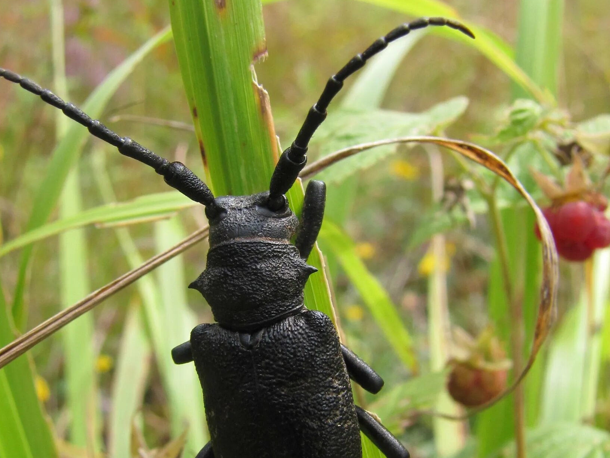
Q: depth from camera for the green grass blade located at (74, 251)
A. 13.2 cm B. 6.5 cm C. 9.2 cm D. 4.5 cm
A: A. 13.2 cm
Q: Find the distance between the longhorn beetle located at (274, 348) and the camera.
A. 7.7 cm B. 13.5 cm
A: A. 7.7 cm
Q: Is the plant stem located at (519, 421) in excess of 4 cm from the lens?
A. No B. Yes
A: B. Yes
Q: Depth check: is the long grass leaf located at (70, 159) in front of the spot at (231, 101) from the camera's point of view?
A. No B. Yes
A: A. No
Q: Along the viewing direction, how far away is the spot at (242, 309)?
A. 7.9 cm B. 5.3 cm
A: A. 7.9 cm
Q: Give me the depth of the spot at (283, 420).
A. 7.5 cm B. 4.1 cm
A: A. 7.5 cm
